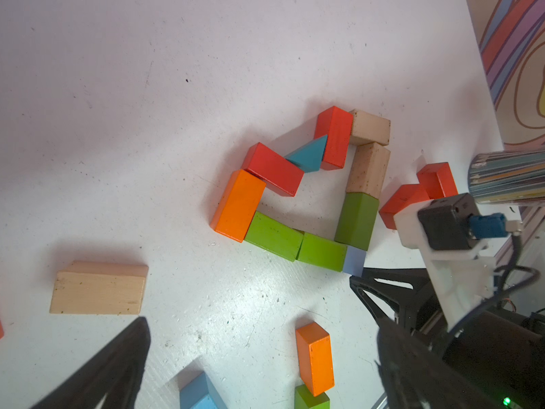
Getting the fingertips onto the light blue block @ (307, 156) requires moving five centimetres right, two centimetres up and seventeen centimetres forward.
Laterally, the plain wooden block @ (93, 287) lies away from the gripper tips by thirteen centimetres left.
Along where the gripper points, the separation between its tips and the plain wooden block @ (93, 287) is six centimetres.
